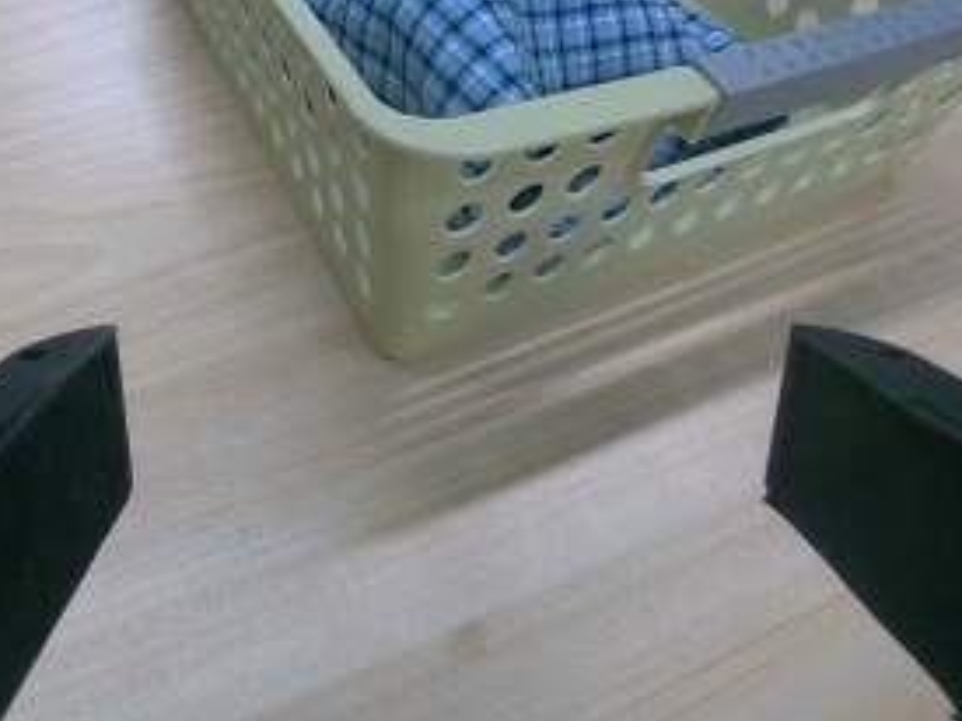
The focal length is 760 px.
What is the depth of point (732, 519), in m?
0.18
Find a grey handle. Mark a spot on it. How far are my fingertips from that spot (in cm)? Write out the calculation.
Where the fingertips would meet: pixel (453, 355), depth ≈ 11.4 cm
Grey handle: pixel (788, 71), depth ≈ 14.5 cm
Forward = object depth − fingertip depth = 14.5 − 11.4 = 3.1 cm
Right of the fingertips ≈ 6.7 cm
Down from the fingertips ≈ -5.2 cm
Distance = √(forward² + right² + down²) = √(3.1² + 6.7² + (-5.2)²) = 9.0 cm
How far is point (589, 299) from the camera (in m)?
0.21
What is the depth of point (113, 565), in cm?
16.4
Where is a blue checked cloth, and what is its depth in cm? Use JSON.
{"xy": [484, 12], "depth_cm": 19.1}
